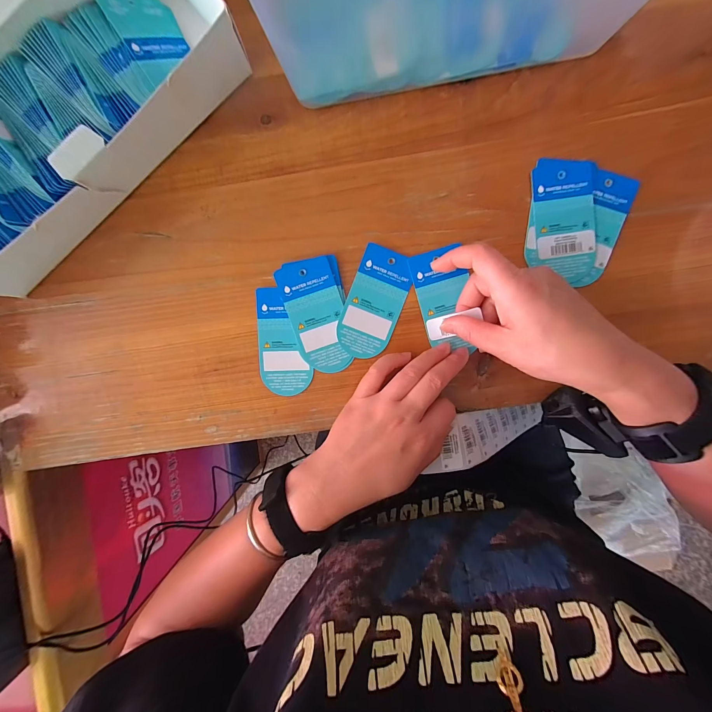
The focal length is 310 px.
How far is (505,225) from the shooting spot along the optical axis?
25.4 centimetres

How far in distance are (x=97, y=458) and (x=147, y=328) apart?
0.132m

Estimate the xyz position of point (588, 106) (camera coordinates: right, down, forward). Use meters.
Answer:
(0.187, -0.201, 0.246)

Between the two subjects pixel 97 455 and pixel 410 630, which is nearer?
pixel 410 630

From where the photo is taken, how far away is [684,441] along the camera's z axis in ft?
0.619

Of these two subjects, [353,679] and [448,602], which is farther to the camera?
[448,602]

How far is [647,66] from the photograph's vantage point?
9.47 inches

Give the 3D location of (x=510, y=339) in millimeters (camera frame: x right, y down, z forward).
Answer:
(105, -11, 208)

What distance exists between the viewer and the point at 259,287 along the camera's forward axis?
0.263 meters

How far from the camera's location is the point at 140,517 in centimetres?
47.8

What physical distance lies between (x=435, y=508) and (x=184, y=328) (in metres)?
0.290

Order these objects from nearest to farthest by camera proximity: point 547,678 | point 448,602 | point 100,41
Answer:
point 547,678 < point 448,602 < point 100,41

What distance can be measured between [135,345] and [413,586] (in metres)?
0.292

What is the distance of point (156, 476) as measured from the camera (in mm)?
521

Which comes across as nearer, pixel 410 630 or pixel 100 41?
pixel 410 630

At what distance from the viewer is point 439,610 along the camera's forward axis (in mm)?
187

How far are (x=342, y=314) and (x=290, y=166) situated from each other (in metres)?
0.131

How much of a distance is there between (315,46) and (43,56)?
7.52 inches

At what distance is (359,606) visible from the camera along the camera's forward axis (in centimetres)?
18.5

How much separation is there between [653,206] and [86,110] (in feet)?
1.425

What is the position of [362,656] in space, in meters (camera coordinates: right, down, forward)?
(0.004, 0.168, 0.171)

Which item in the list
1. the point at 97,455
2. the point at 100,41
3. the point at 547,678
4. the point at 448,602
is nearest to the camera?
the point at 547,678

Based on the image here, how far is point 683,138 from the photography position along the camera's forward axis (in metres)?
0.244
